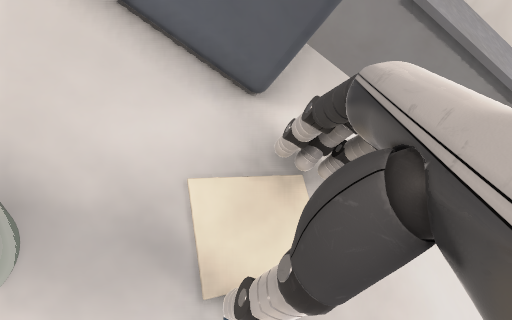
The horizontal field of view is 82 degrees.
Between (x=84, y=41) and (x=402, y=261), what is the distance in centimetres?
29.0

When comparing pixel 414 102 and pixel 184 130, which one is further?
pixel 184 130

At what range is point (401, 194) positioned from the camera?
9.3 centimetres

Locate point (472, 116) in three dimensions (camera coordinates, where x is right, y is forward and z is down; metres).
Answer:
(0.063, 0.085, -0.013)

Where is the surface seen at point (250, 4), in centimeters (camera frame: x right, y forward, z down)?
(-0.5, 24.4, -13.0)

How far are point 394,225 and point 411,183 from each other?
0.048 feet

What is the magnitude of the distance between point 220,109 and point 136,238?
147 millimetres

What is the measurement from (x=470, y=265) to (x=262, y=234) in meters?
0.196

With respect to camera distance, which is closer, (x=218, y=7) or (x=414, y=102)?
(x=414, y=102)

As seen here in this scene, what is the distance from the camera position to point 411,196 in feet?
0.298

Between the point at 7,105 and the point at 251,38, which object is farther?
the point at 251,38

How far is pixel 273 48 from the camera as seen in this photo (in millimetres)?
268

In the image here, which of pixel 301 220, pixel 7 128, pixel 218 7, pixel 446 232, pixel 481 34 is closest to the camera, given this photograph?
pixel 446 232

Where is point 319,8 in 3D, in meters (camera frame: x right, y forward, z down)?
(0.050, 0.229, -0.119)

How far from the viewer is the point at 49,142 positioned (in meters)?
0.211

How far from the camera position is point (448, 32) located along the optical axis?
4.982 ft

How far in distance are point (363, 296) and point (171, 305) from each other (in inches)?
7.38

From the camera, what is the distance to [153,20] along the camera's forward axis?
0.951ft

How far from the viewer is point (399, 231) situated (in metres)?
0.094

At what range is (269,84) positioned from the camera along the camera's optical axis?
1.016ft

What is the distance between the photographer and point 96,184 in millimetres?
215

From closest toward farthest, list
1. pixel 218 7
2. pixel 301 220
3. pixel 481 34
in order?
pixel 301 220
pixel 218 7
pixel 481 34

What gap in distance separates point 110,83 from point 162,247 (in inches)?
5.78
